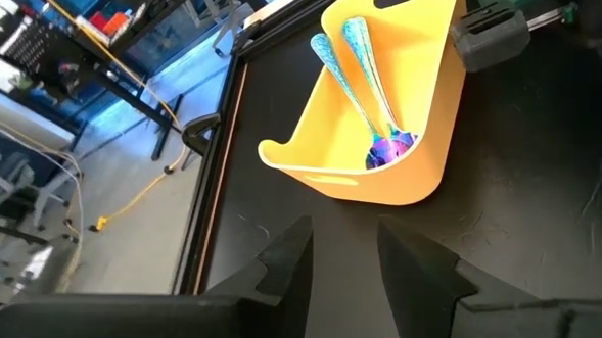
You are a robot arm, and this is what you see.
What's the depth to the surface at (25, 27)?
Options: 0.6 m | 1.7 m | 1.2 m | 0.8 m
1.7 m

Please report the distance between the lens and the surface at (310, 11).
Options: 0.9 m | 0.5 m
0.5 m

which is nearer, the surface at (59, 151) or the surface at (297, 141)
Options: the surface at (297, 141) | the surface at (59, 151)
the surface at (297, 141)

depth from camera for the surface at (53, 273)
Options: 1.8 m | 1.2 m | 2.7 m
2.7 m

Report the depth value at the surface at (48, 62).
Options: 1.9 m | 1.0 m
1.9 m

